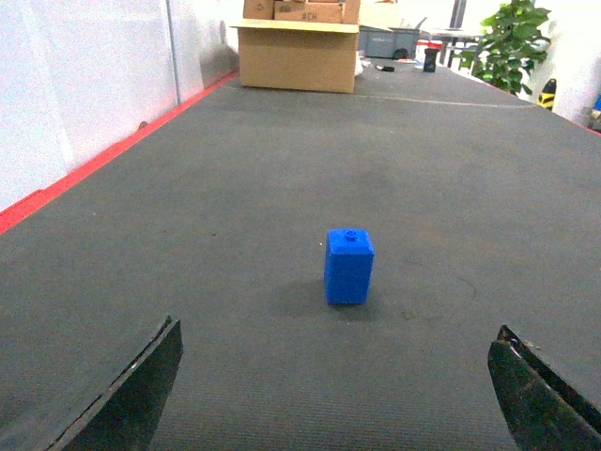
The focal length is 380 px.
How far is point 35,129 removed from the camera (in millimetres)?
638

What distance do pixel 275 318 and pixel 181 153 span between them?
563mm

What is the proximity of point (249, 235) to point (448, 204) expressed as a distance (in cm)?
35.4

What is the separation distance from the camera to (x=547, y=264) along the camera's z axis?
512 millimetres

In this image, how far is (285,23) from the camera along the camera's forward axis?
1367mm

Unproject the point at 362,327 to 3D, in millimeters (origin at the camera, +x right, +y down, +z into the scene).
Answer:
(57, 98, 395)

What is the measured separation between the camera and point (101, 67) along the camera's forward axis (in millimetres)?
816

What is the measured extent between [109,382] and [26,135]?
0.716 metres

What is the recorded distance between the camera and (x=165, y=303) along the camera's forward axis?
1.361 ft

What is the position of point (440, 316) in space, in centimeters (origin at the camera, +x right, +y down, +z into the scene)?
(14.5, 9.0, 41.4)

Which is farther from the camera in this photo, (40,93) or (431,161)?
(431,161)

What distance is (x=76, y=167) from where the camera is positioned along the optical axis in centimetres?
75.3

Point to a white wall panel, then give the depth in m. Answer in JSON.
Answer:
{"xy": [85, 85], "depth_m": 0.766}

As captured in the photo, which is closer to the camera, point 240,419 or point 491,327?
point 240,419

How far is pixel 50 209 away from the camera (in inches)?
23.29

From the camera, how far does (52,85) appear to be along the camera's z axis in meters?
0.669

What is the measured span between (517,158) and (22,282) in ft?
3.245

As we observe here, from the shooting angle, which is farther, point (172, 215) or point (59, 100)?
point (59, 100)
